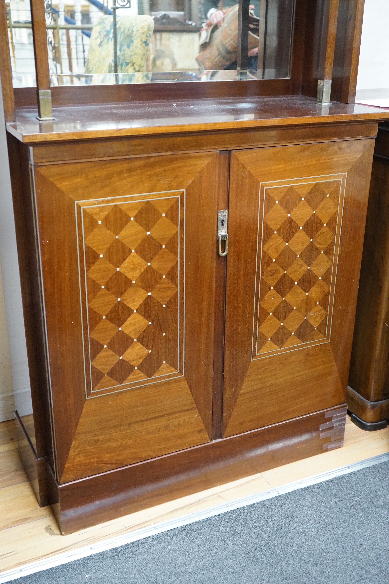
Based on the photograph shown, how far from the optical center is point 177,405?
2014 mm

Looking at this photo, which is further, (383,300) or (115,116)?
(383,300)

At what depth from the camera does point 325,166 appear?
6.48 feet

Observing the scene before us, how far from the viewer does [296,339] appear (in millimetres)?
2148

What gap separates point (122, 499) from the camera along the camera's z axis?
2025mm

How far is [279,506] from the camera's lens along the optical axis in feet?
6.87

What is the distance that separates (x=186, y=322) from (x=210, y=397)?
0.30 metres

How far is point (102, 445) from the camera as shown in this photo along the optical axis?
1922 mm

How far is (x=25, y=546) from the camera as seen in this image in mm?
1913

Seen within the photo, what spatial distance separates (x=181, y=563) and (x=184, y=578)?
0.19ft

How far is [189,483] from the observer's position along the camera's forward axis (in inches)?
84.0

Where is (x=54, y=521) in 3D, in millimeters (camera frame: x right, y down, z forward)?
(-467, 766, 2014)

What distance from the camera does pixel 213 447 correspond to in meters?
2.13

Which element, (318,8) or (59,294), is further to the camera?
(318,8)

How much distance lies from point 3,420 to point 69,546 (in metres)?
0.78

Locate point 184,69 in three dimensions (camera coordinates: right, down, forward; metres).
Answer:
(-0.03, -0.76, 2.07)

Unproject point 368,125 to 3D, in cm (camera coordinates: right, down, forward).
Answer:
(58, -55, 200)

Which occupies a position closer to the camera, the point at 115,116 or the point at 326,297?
the point at 115,116

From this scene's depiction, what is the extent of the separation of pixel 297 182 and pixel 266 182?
119mm

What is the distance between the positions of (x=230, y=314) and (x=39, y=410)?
70cm

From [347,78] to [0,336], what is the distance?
164 cm
